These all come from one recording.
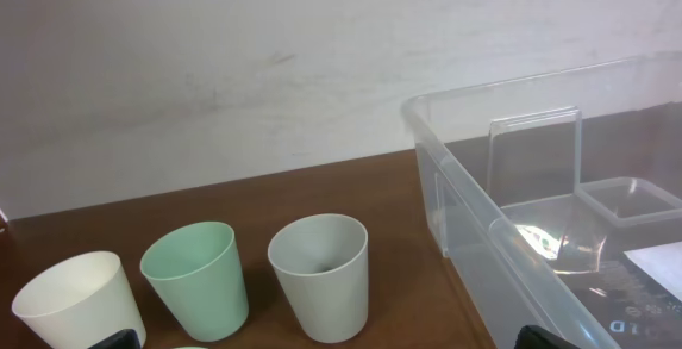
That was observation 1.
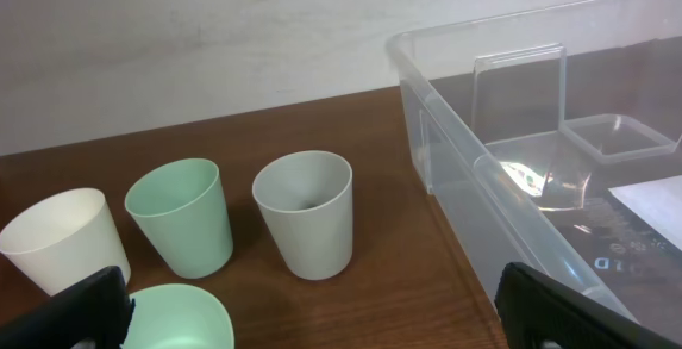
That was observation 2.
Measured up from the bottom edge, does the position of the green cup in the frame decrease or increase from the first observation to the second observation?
Increase.
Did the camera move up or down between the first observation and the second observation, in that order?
Down.
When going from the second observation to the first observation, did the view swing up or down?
Up.
